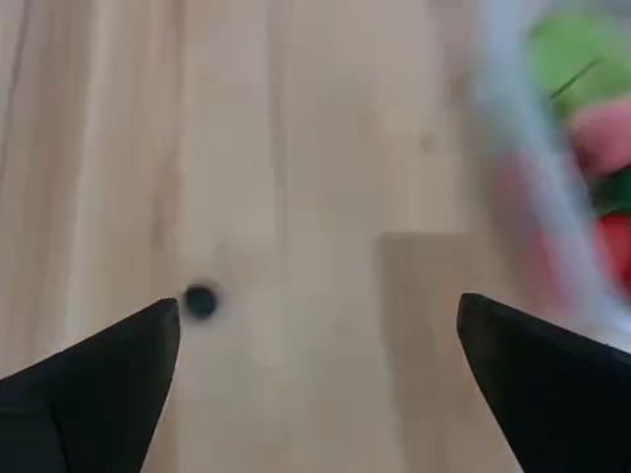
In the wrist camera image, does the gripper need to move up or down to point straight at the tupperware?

Up.

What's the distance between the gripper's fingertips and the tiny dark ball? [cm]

Around 8.0 cm.

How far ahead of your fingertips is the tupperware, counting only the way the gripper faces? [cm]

Around 9.5 cm.

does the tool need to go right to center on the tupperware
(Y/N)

Y.

